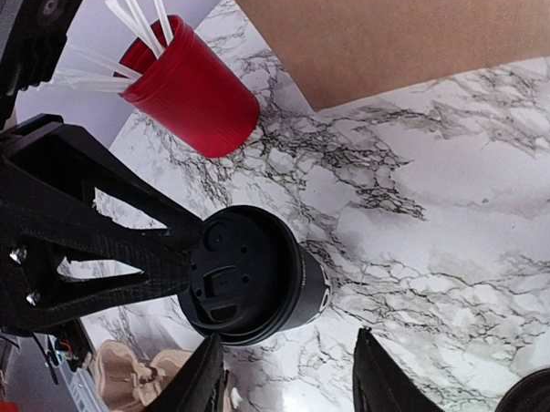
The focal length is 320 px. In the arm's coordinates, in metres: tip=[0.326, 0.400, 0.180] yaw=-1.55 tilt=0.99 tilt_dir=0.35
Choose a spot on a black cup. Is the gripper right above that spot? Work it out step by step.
Black cup: pixel (258, 284)
Spot straight below the gripper: (378, 335)
Offset right in the image ≈ -0.040 m
Offset up in the image ≈ 0.032 m
Image right, in the arm's axes = (cos(yaw), sin(yaw)) = (cos(-1.55), sin(-1.55)) = (0.021, -1.000)
Image up, in the arm's axes = (-sin(yaw), cos(yaw)) = (1.000, 0.021)
Move = offset right × image right + offset up × image up = -0.040 × (0.021, -1.000) + 0.032 × (1.000, 0.021) = (0.031, 0.041) m
Goal = tip + move = (0.326, 0.400) + (0.031, 0.041) = (0.357, 0.441) m
Length of the move = √(0.031² + 0.041²) = 0.051 m
Lined up (within 0.02 m)? 0.051 ≥ 0.02, so no
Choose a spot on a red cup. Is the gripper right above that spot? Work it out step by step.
Red cup: pixel (187, 88)
Spot straight below the gripper: (378, 335)
Offset right in the image ≈ -0.133 m
Offset up in the image ≈ 0.226 m
Image right, in the arm's axes = (cos(yaw), sin(yaw)) = (cos(-1.55), sin(-1.55)) = (0.021, -1.000)
Image up, in the arm's axes = (-sin(yaw), cos(yaw)) = (1.000, 0.021)
Move = offset right × image right + offset up × image up = -0.133 × (0.021, -1.000) + 0.226 × (1.000, 0.021) = (0.223, 0.138) m
Goal = tip + move = (0.326, 0.400) + (0.223, 0.138) = (0.549, 0.538) m
Length of the move = √(0.223² + 0.138²) = 0.262 m
Lined up (within 0.02 m)? 0.262 ≥ 0.02, so no
